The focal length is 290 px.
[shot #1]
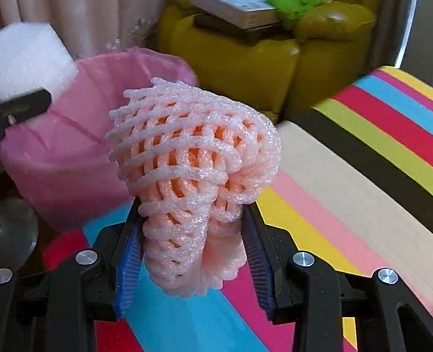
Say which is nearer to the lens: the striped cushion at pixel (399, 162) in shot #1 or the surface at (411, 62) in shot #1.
The striped cushion at pixel (399, 162) in shot #1.
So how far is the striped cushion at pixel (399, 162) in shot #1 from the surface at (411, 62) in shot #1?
1.419 m.
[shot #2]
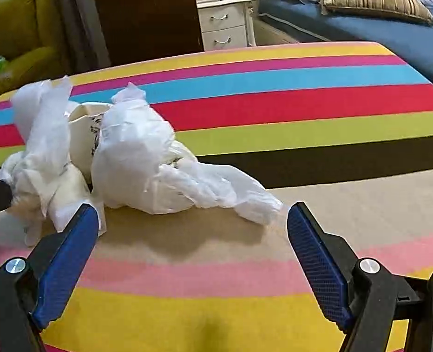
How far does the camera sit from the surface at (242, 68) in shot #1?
0.989 m.
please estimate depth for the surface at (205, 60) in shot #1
1.064 m.
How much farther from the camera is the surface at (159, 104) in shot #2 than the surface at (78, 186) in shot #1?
0.105 m.
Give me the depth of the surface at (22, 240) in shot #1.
0.883 m.
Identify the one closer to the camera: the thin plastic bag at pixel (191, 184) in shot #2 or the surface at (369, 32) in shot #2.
The thin plastic bag at pixel (191, 184) in shot #2.
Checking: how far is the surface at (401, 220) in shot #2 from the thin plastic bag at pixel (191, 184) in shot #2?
0.145 m.
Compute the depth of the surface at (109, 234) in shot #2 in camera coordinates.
0.194 m.
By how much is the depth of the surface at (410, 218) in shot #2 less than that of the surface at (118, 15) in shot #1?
0.903 m.
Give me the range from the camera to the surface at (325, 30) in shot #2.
1.069 m.
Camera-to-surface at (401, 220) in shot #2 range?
0.167 m.
